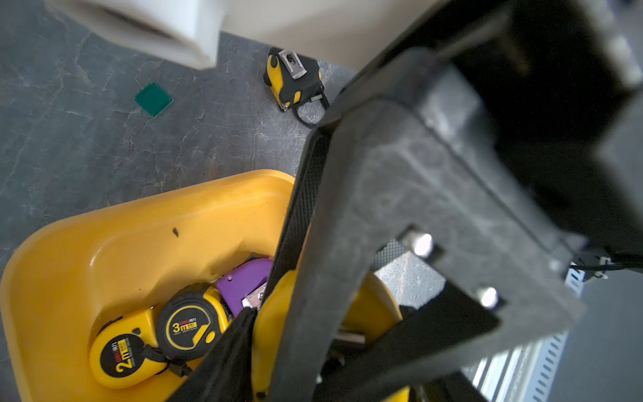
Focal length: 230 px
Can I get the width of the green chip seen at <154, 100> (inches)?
~1.2 inches.
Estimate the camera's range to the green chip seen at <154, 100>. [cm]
~25.3 centimeters.
